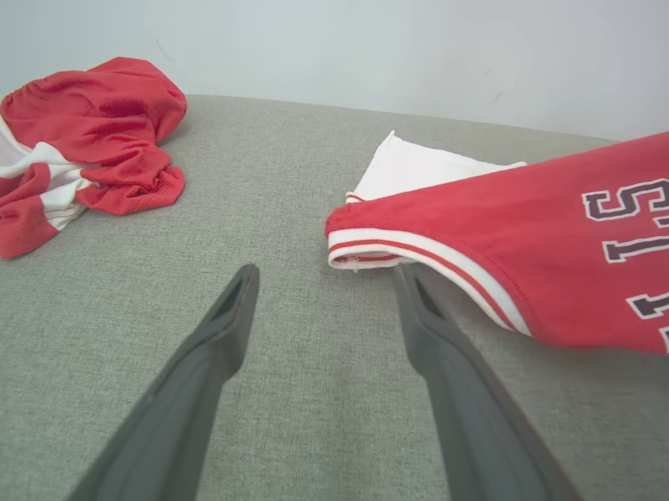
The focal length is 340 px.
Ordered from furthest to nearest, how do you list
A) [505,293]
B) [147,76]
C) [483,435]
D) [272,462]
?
[147,76], [505,293], [272,462], [483,435]

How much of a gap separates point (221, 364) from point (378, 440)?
105mm

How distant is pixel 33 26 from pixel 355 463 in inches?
32.08

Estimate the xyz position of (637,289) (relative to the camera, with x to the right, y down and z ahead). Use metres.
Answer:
(0.155, 0.020, 0.174)

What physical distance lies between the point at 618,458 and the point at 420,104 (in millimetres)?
590

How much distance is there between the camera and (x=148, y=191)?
24.7 centimetres

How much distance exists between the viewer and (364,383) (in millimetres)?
170

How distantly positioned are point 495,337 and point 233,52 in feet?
1.983

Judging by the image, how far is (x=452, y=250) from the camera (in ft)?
0.588

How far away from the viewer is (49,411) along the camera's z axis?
5.76 inches

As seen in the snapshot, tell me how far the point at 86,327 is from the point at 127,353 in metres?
0.031

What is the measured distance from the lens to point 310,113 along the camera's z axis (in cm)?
40.3

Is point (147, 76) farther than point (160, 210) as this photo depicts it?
Yes

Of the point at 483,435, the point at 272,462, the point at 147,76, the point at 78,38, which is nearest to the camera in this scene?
the point at 483,435

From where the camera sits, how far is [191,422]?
0.212 feet

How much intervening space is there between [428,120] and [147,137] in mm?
310

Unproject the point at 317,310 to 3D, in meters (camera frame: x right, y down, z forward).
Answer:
(-0.010, 0.035, 0.195)

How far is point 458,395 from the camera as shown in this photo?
0.226 ft

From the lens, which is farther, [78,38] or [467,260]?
[78,38]

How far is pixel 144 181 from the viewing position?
0.798 ft

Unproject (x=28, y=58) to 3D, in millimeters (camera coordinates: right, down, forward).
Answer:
(-548, -347, 580)

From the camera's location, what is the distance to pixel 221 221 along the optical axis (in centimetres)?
23.7

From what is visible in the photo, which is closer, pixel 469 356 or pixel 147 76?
pixel 469 356
